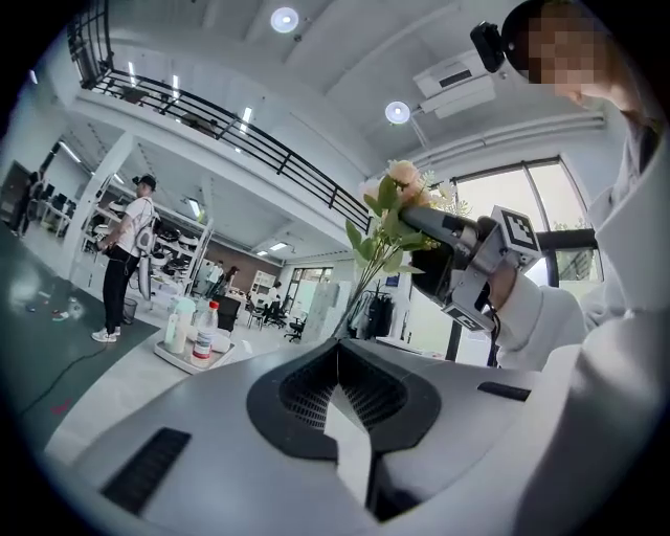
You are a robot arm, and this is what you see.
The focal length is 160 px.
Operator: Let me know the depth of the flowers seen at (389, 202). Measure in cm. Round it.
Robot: 20 centimeters
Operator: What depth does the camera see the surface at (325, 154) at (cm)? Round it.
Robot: 357 centimeters
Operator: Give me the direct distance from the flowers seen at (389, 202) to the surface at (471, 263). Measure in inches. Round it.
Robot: 5 inches
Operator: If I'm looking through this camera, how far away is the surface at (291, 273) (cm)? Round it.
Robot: 581 centimeters
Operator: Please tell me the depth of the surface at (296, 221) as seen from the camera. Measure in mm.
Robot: 2939 millimeters
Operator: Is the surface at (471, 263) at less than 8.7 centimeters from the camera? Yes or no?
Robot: no
